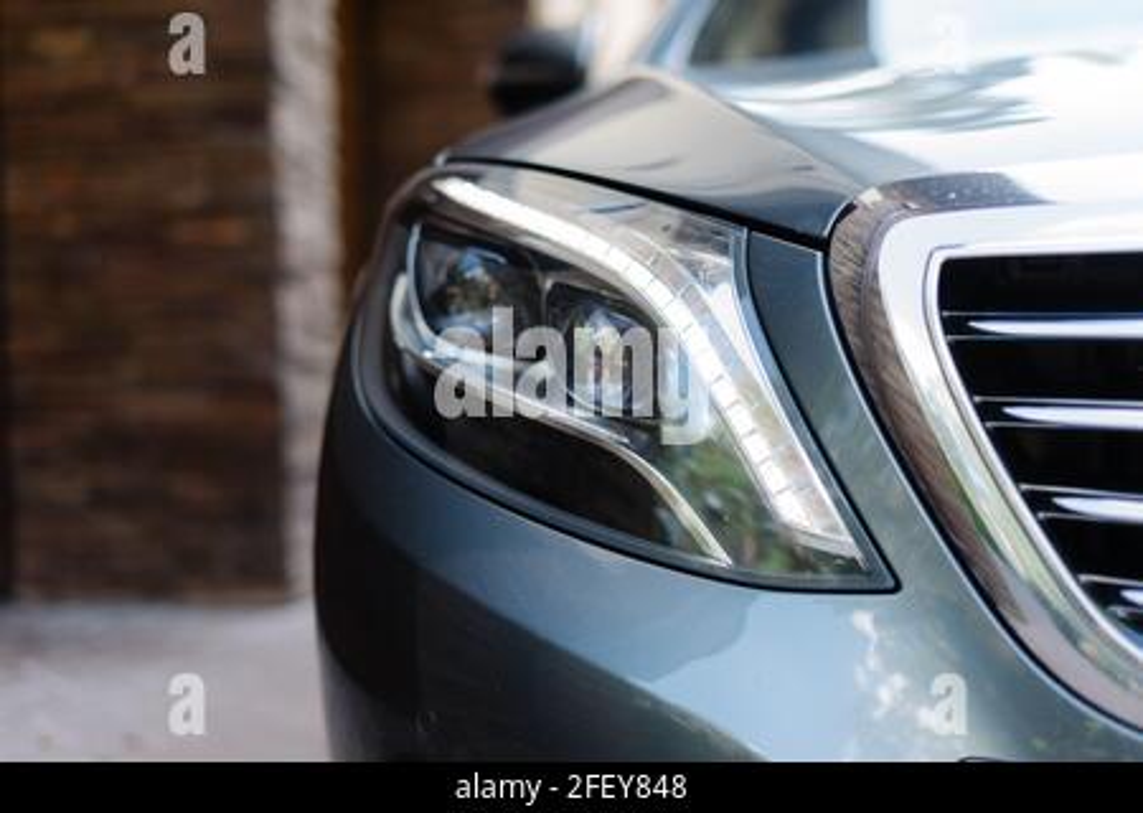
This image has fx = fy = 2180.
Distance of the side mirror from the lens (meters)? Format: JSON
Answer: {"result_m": 4.36}
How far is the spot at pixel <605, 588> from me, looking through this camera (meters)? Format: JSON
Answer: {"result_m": 2.72}
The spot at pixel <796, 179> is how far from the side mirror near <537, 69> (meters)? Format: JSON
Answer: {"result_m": 1.55}
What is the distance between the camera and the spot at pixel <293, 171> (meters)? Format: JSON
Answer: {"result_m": 5.85}
